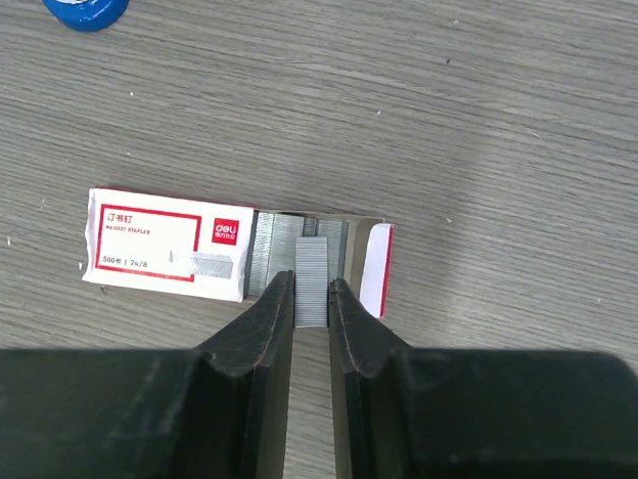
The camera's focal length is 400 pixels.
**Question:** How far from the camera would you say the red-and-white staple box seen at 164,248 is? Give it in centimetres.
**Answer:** 16.0

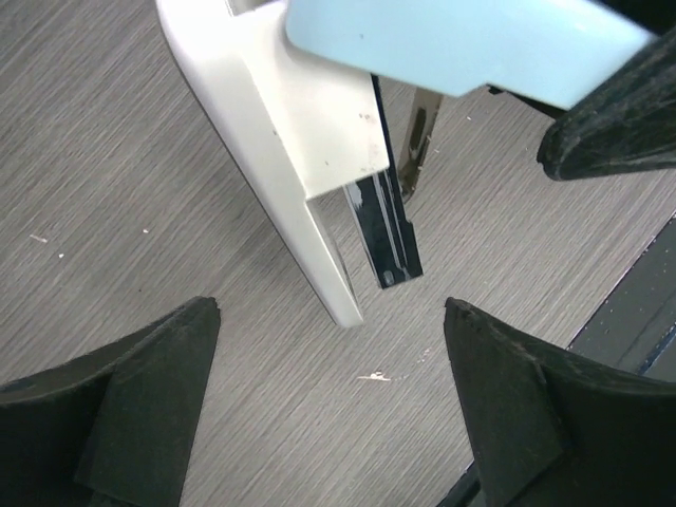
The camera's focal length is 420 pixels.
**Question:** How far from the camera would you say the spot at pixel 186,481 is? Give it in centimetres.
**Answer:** 28.0

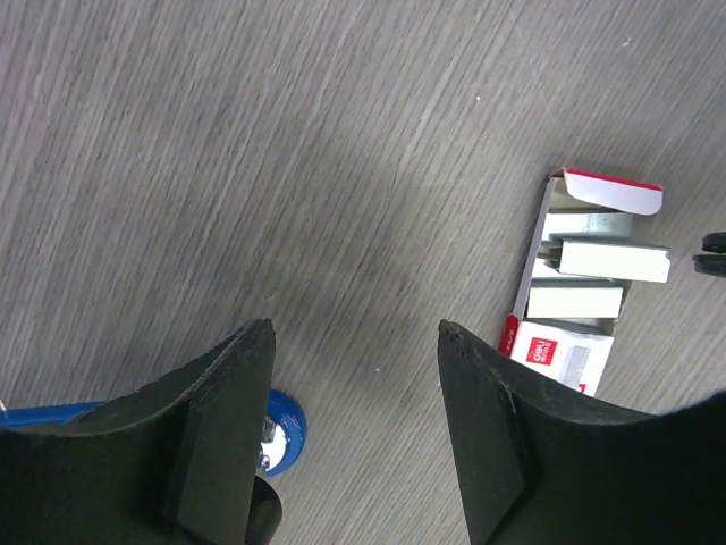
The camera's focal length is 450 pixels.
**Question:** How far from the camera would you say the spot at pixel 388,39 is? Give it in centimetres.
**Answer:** 14.6

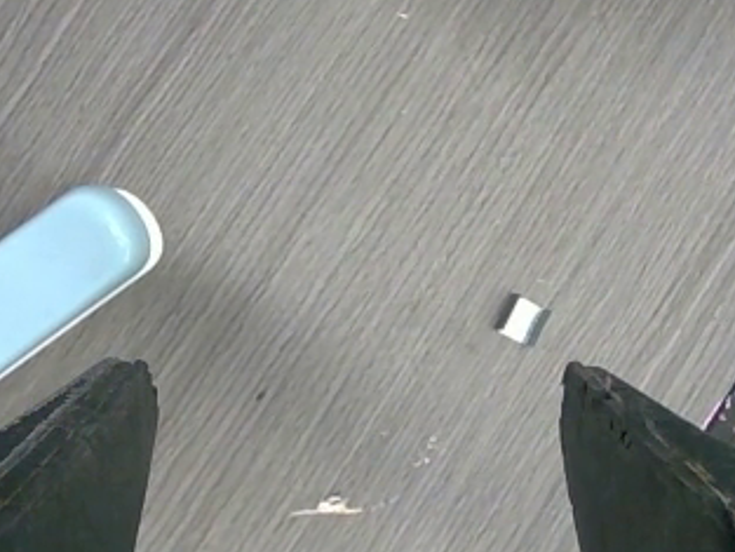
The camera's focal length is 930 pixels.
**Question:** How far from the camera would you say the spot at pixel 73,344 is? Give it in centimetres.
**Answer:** 29.5

